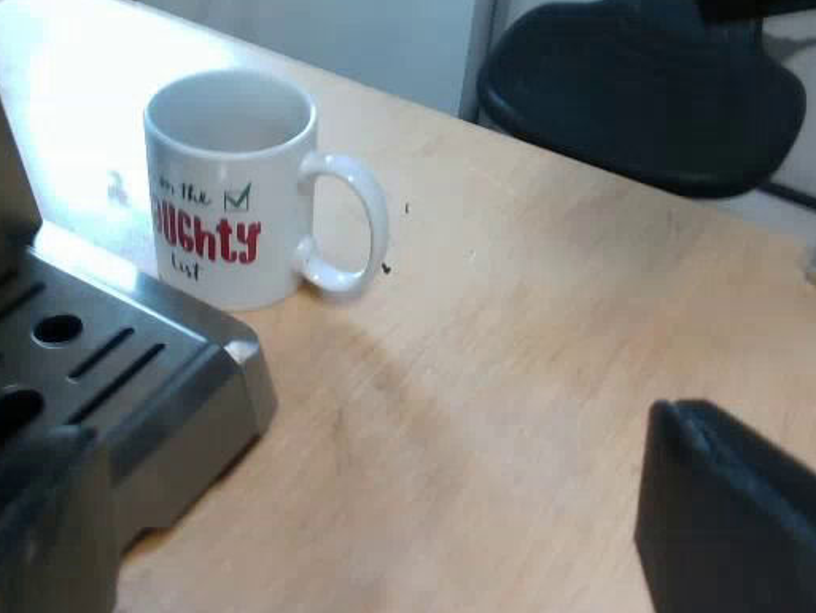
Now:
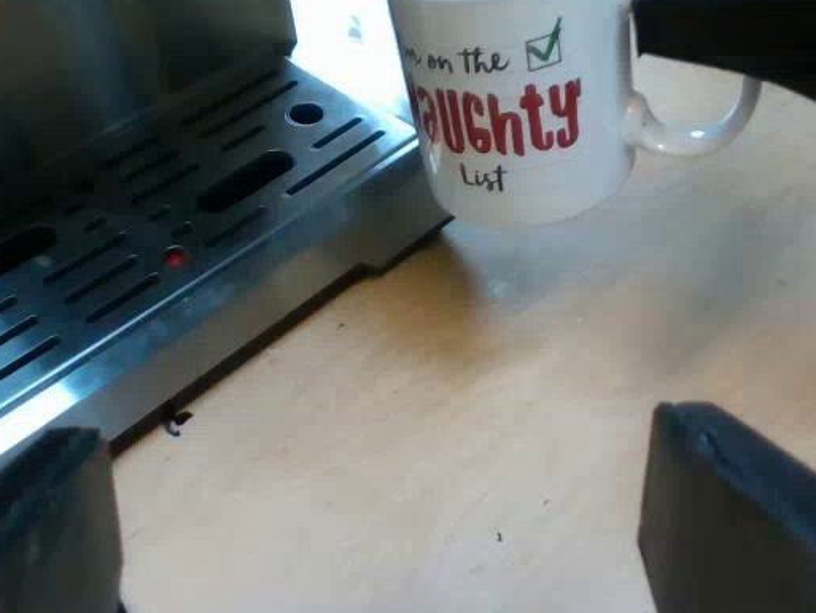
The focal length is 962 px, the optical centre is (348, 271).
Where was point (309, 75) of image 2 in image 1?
[59, 272]
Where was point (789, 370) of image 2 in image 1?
hidden
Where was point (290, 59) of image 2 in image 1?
[33, 251]
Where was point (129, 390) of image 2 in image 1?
out of view
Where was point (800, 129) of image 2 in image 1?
[618, 276]
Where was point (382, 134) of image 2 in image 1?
[162, 348]
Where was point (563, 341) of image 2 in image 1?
[411, 590]
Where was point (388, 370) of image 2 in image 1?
out of view
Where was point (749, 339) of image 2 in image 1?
[619, 554]
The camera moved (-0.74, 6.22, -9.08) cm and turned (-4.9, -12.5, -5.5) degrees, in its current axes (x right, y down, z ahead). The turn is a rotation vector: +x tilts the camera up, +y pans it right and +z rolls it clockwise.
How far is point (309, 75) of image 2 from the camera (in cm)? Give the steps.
Match in image 1: (59, 272)
Lens distortion: small
Without the rotation = (59, 272) rotated by (4.9, 12.5, 5.5) degrees = (281, 174)
Parallax in y = 174 - 75 = 99 px
Pixels from centre = 174 - 271 = -97 px
Depth = (focal length * move down - pixels from centre * move ahead) / parallax = (962 * 6.22 - (-97) * (-9.08)) / 99 = (5983.64 - 880.76) / 99 = 5102.88 / 99 = 51.5 cm
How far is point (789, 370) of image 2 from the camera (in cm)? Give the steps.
Match in image 1: hidden, so can't triangulate
Depth ~ 43.9 cm
